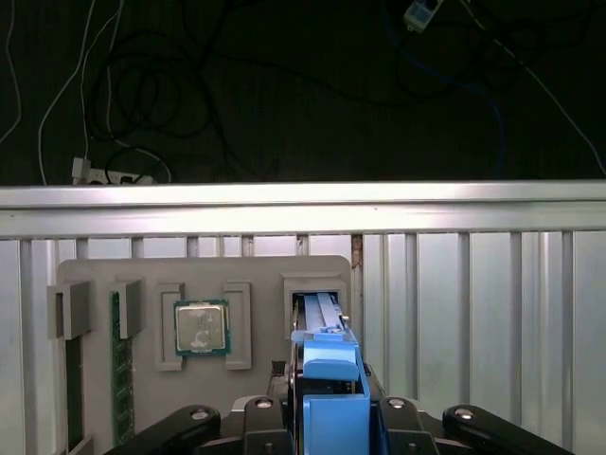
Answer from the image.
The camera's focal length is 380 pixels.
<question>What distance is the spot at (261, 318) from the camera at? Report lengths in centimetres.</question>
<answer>26.4 centimetres</answer>
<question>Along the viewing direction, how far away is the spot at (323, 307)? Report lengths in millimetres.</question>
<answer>195 millimetres</answer>
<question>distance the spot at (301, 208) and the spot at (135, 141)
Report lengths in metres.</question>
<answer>0.988 metres</answer>
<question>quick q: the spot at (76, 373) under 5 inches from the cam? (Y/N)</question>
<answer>N</answer>
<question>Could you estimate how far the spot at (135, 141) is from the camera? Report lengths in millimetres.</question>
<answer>1094 millimetres</answer>
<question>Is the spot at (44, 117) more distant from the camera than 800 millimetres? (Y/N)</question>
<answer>Y</answer>
